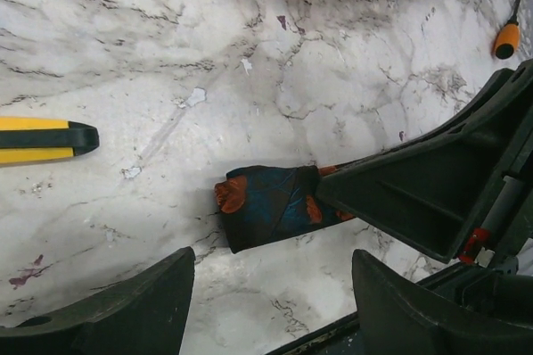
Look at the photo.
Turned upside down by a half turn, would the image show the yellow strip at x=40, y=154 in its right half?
yes
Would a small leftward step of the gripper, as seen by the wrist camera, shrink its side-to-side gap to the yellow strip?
yes
